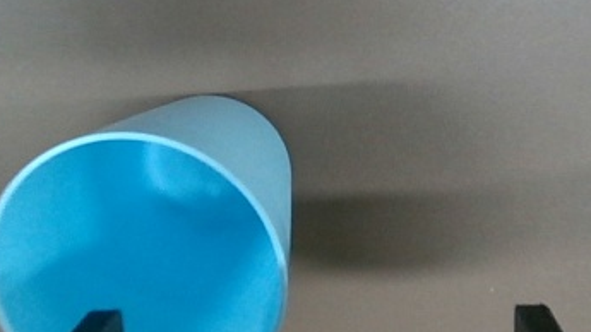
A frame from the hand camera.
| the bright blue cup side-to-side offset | Left 0.07 meters. |
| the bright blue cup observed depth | 0.24 meters. |
